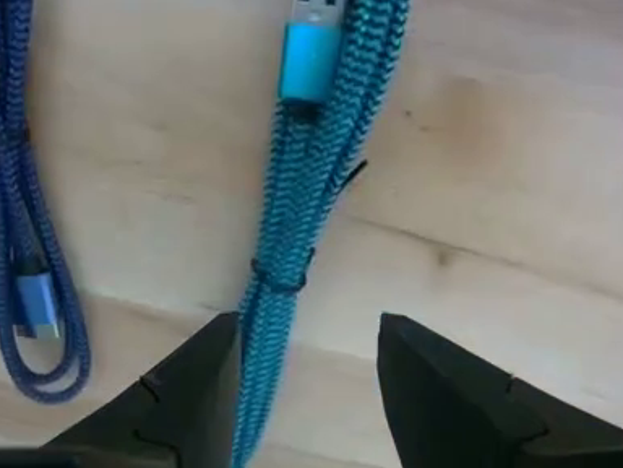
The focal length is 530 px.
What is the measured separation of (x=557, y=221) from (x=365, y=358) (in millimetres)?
70

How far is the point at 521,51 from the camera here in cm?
13.7

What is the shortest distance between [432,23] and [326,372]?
109 millimetres

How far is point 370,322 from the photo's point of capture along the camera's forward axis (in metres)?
0.17

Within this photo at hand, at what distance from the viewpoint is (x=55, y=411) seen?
183mm

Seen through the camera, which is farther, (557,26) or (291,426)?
(291,426)

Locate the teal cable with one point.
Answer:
(310, 205)

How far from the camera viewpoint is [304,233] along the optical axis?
5.56 inches

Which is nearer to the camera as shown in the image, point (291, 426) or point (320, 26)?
point (320, 26)

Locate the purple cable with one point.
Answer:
[12, 205]

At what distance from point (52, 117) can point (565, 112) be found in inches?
5.41

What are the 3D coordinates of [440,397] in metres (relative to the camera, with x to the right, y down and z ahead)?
(0.019, 0.024, 0.079)

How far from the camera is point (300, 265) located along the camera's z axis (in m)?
0.15

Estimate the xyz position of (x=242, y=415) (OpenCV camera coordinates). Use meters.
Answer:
(-0.022, 0.056, 0.162)

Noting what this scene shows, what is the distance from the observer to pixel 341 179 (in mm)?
137

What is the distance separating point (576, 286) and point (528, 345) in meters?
0.02

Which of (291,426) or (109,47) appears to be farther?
(291,426)

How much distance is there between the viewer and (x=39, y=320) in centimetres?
15.6

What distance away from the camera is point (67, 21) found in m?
0.13
